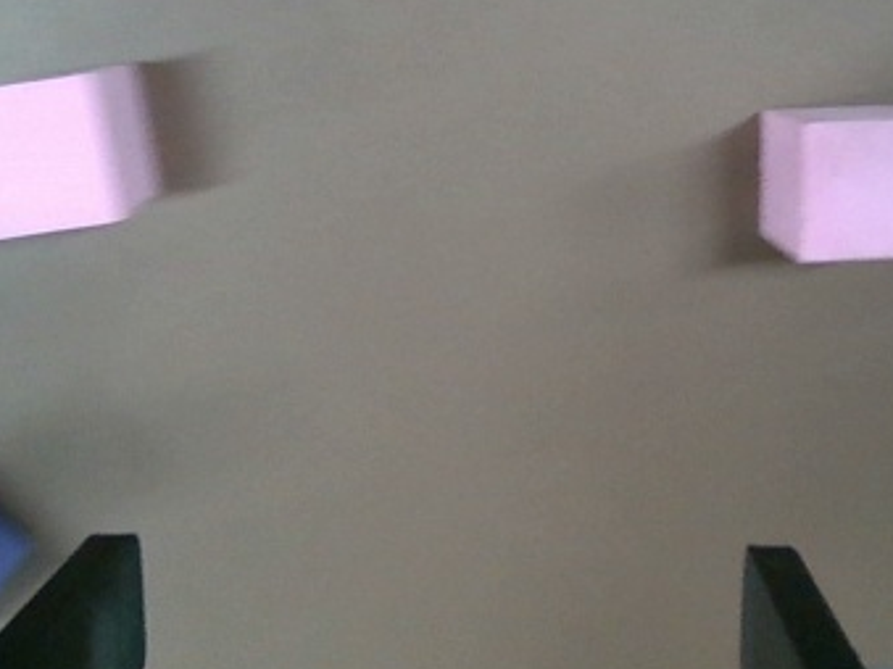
Query: Sweeping your eyes across from the left edge, would the pink blocks be seen after or before the midpoint? Answer in JSON.
Result: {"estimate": "before"}
Query: To get closer to the pink blocks, which way should the gripper slide sideways in the camera's view, left or right? Answer in JSON.
Result: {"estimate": "left"}
